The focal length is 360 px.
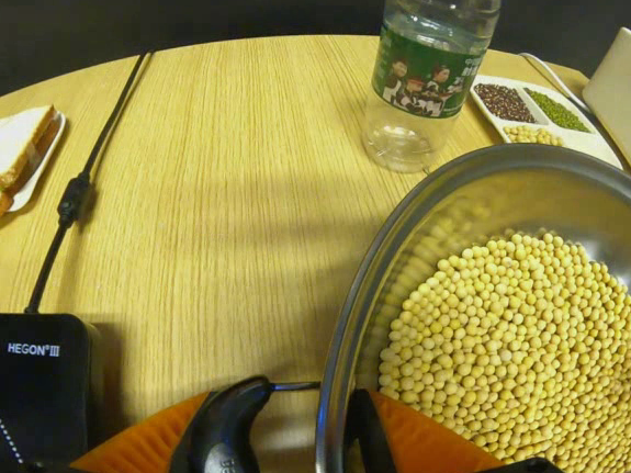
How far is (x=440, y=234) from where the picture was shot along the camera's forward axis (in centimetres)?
16.5

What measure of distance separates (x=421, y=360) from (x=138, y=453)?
0.130m

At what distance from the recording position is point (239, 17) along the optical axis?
1.058 feet

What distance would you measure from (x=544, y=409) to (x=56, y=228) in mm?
332

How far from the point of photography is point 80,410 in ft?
0.354

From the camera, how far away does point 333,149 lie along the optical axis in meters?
0.243

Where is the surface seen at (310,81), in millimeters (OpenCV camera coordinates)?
(-2, -157, 286)

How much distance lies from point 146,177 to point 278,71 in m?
0.168

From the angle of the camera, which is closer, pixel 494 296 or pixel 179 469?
pixel 179 469

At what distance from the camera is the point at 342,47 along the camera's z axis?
327 millimetres

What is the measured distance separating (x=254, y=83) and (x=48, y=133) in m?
0.194

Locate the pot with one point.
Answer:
(598, 210)

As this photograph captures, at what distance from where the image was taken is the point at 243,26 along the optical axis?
337mm

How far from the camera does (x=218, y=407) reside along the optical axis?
10.9 centimetres

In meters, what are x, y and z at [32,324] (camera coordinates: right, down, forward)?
(-0.138, 0.049, 0.126)

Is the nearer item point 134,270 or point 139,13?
point 134,270

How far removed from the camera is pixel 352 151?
0.243 m

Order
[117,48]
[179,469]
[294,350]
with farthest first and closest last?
[117,48], [294,350], [179,469]
